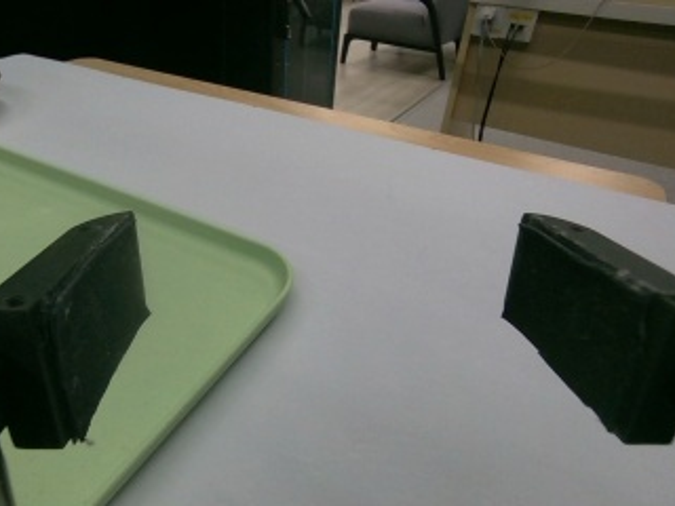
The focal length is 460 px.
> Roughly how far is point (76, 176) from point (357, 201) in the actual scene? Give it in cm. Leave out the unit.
20.4
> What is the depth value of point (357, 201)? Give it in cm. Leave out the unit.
34.2
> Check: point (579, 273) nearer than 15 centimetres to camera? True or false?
true
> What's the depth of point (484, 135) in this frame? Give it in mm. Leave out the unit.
1550
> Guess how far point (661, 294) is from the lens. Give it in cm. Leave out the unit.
7.1
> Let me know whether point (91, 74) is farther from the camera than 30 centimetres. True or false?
true
